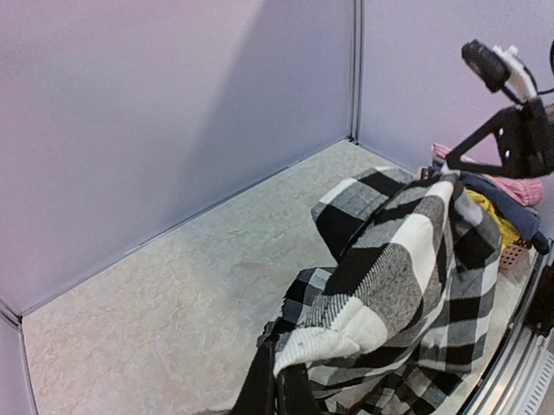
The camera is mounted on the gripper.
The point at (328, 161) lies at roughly 0.881 m from the camera.
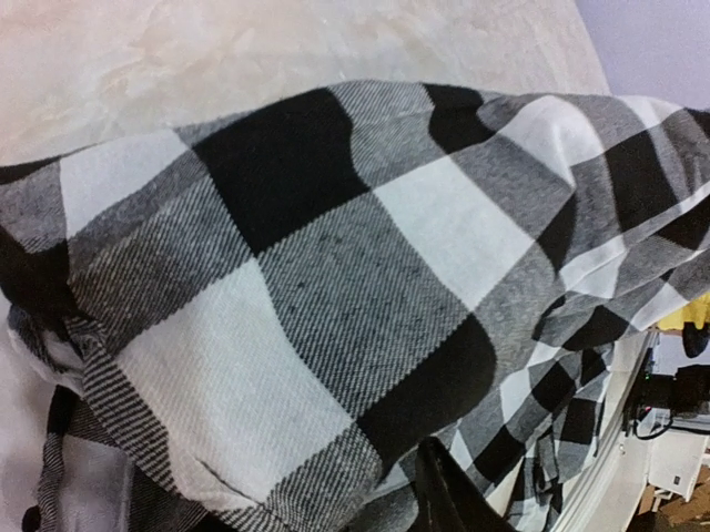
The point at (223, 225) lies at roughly 0.074 m from the camera.
